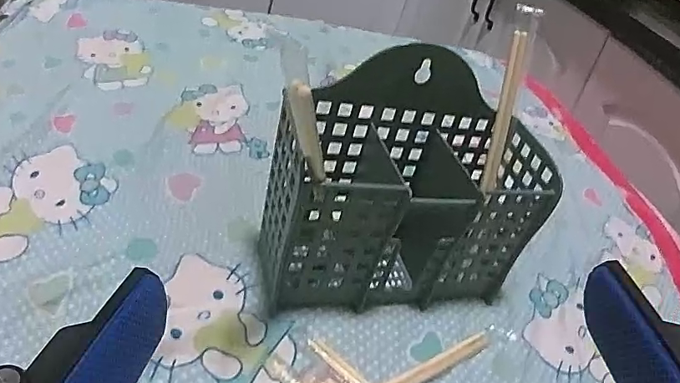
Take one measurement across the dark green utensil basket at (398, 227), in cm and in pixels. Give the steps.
True size ~ 17.5 cm
Opposite edges: (402, 46), (414, 303)
Size in the image = sqrt((414 - 402)**2 + (303 - 46)**2) = 257 px
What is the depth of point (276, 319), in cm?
30.5
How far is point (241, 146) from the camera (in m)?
0.446
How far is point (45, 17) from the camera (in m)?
0.525
